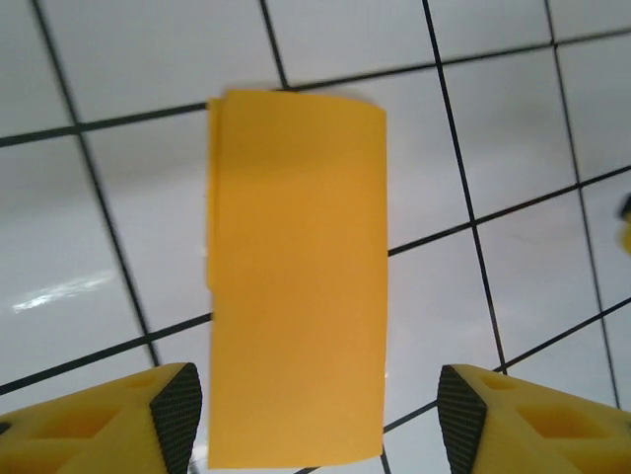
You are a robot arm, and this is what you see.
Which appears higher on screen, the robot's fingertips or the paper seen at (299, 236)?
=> the paper seen at (299, 236)
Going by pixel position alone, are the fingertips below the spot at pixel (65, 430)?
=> no
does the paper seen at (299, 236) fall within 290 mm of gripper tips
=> yes
